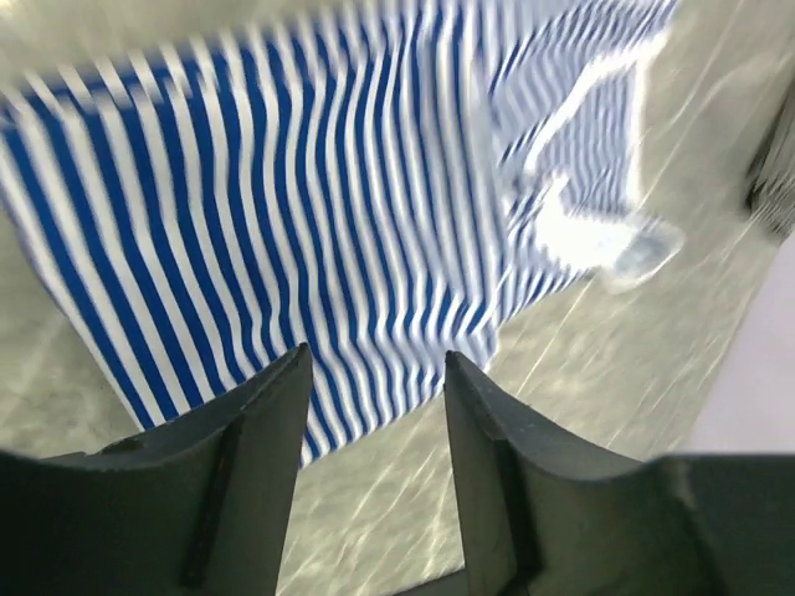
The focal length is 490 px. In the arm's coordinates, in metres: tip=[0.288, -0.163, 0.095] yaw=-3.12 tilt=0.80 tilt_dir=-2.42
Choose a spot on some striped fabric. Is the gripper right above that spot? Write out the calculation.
Striped fabric: at (321, 179)
Where the gripper would land: (265, 283)
Offset right in the image ≈ 0.028 m
Offset up in the image ≈ 0.041 m
Image right, in the arm's axes = (cos(yaw), sin(yaw)) = (cos(-3.12), sin(-3.12)) = (-1.000, -0.022)
Image up, in the arm's axes = (-sin(yaw), cos(yaw)) = (0.022, -1.000)
Move = offset right × image right + offset up × image up = 0.028 × (-1.000, -0.022) + 0.041 × (0.022, -1.000) = (-0.027, -0.042) m
Target = tip + move = (0.288, -0.163) + (-0.027, -0.042) = (0.261, -0.205) m
Distance to move = √((-0.027)² + (-0.042)²) = 0.050 m
Lined up (within 0.02 m)? 0.050 ≥ 0.02, so no
